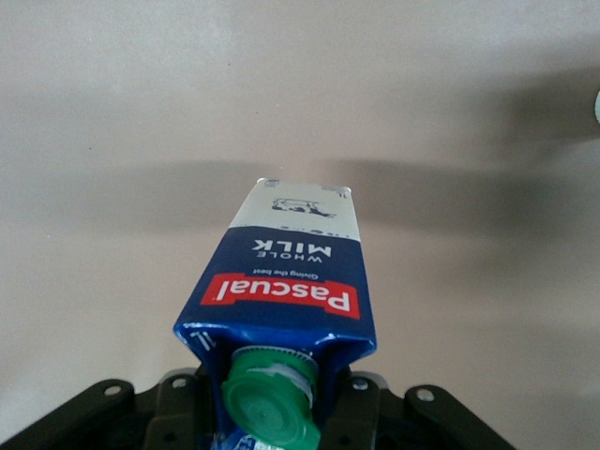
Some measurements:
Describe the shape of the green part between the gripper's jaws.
It is round, like a short cylinder with a flat circular top.
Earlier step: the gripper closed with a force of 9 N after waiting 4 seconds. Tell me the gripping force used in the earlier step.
9 N
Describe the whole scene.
A blue and white Pascual whole milk carton with a green cap sits between two black gripper jaws, with its label upside down to the camera. The surface behind it is plain and pale, with soft shadows across it. A small part of a whitish object shows at the right edge.
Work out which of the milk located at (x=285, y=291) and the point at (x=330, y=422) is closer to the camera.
The point at (x=330, y=422)
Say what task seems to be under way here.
The gripper seems to be grasping or handling a carton of milk.
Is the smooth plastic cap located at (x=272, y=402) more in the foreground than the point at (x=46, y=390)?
Yes
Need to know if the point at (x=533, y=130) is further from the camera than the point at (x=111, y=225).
No
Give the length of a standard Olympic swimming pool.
50 metres
